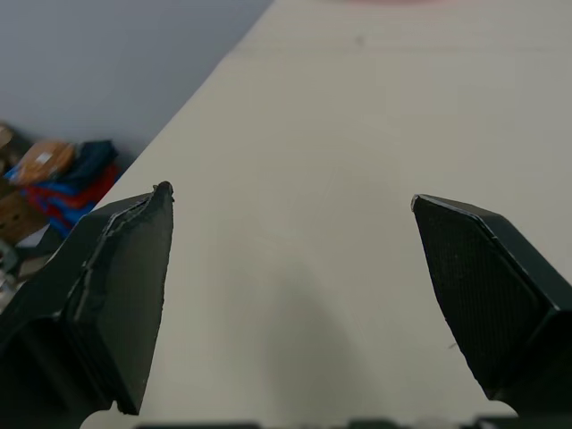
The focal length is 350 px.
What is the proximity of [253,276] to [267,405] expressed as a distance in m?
0.055

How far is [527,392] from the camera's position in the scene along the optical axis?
0.200 feet

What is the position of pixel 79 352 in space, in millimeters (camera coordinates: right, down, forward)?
(-33, 22, 56)

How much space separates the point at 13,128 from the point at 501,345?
118.3 cm

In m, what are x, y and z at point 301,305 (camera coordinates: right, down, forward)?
(0.006, 0.038, 0.145)

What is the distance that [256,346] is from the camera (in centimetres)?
13.5

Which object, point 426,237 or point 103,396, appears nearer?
point 103,396

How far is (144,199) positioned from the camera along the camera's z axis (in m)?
0.081

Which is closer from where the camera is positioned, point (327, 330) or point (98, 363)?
point (98, 363)

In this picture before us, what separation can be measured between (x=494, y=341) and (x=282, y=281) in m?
0.098

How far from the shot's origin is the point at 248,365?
129 millimetres

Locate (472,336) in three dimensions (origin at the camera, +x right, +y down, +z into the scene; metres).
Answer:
(0.039, 0.026, 0.074)

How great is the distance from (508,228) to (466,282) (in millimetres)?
14

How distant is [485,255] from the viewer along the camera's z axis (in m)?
0.068

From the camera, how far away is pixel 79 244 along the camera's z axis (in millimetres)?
63

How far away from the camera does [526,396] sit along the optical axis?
2.40 inches

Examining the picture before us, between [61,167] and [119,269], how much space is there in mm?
1028

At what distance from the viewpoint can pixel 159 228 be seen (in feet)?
0.275

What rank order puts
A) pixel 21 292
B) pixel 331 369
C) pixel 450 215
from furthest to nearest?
pixel 331 369 → pixel 450 215 → pixel 21 292

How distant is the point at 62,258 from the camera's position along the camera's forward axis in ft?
0.197

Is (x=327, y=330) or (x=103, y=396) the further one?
(x=327, y=330)

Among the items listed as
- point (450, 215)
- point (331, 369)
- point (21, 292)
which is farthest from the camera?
point (331, 369)
